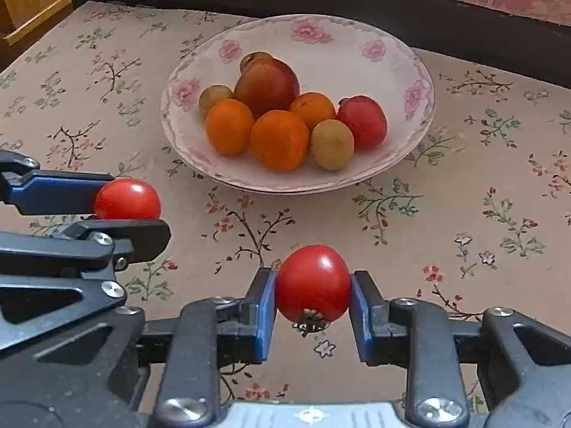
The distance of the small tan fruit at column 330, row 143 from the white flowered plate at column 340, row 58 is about 11.1 centimeters.
